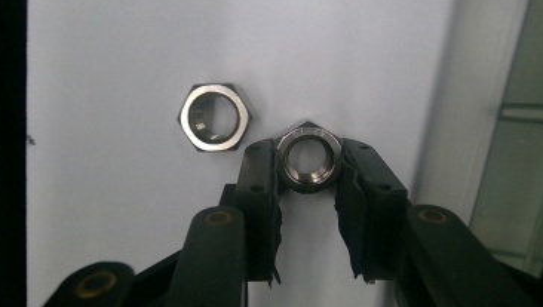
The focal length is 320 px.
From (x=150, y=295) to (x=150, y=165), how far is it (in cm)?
6.2

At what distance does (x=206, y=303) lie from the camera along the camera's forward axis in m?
0.047

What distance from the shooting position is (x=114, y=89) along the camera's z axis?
4.32 inches

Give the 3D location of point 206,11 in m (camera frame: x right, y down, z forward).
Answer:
(-0.021, -0.046, 0.103)

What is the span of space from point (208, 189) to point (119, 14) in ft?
0.213

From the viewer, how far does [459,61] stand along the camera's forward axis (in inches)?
3.95

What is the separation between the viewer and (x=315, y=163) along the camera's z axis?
3.78 inches

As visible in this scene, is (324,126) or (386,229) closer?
(386,229)

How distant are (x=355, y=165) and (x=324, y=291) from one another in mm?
60

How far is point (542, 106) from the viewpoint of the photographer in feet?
0.328

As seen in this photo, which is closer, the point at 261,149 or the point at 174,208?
the point at 261,149

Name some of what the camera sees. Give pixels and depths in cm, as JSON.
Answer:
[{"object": "steel hex nut", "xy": [307, 160], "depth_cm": 9.6}]

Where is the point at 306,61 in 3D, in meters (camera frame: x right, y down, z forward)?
(0.011, -0.030, 0.103)

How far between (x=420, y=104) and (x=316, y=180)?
0.046 m

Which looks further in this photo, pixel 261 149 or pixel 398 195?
pixel 261 149

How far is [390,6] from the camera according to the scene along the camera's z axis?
99mm

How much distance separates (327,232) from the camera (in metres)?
0.114

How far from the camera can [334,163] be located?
0.087 metres
